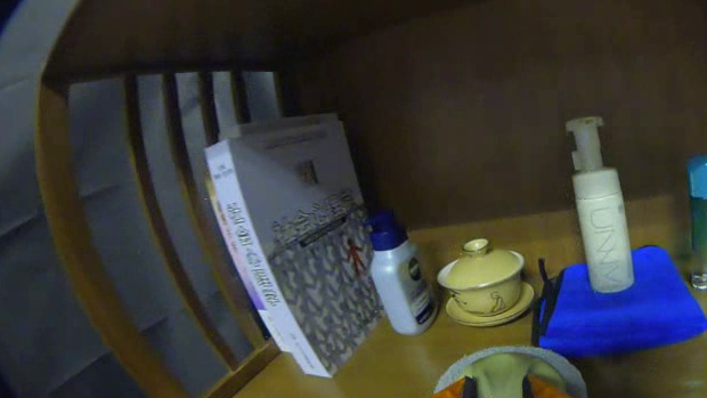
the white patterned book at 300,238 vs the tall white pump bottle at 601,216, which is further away The farther one is the white patterned book.
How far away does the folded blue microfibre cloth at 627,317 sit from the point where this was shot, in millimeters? 213 mm.
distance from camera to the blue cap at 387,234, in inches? That's 13.0 in.
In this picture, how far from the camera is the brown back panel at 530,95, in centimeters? Depth: 33.8 cm.
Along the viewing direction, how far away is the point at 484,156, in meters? It's about 0.381 m away.
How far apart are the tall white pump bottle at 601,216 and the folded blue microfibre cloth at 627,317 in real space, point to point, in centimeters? The distance is about 10.2 cm.
